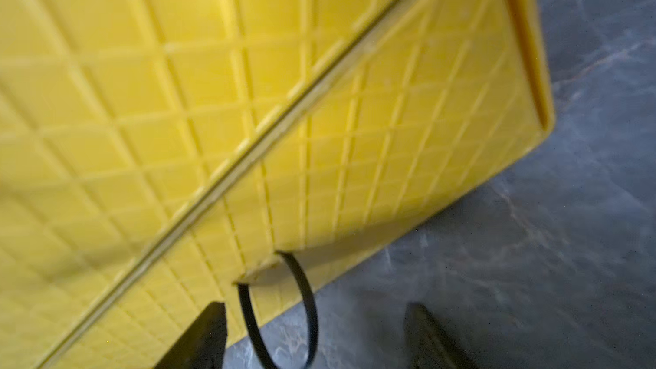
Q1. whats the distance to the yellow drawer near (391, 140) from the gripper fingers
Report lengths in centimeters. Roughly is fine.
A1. Around 6 cm to the yellow drawer near (391, 140).

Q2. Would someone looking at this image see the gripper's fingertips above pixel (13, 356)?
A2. Yes.

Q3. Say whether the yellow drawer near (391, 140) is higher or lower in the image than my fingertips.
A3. The yellow drawer near (391, 140) is higher in the image.

